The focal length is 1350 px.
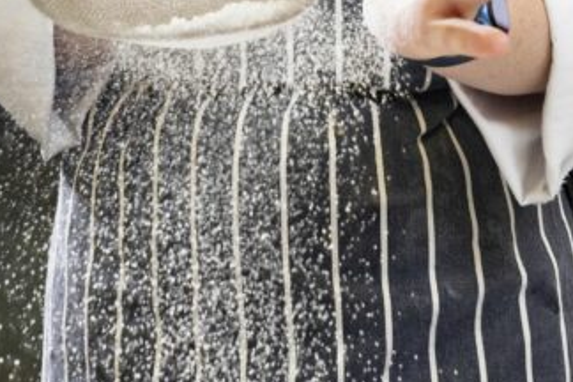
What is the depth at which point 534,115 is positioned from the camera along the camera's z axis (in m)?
1.07

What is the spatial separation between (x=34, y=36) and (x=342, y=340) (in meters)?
0.36

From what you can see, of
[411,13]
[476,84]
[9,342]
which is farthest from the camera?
[9,342]

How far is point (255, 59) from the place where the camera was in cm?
115

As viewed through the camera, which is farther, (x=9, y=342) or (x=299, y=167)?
(x=9, y=342)

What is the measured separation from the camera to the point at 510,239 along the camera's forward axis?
3.72 feet

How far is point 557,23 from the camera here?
3.29ft

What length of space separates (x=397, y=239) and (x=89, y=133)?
30cm

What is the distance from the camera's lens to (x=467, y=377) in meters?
1.11

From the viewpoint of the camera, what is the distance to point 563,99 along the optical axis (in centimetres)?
103

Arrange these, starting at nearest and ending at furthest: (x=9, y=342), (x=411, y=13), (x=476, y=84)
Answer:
(x=411, y=13), (x=476, y=84), (x=9, y=342)

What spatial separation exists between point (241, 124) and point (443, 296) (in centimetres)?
22

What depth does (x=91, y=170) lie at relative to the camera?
1.18m

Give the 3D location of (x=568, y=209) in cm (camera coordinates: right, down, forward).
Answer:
(26, 2, 122)

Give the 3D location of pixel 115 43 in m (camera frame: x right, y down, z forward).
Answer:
(-0.15, -0.13, 1.18)

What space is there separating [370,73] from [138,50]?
0.68 feet

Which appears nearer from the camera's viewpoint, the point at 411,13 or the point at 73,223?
the point at 411,13

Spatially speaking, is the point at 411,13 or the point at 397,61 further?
the point at 397,61

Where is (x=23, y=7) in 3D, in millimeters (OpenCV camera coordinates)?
(-219, -152, 1130)

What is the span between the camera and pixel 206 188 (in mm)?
1136

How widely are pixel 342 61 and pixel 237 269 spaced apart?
0.64ft

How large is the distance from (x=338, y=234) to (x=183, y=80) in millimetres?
188

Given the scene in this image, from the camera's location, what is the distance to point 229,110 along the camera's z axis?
115 centimetres
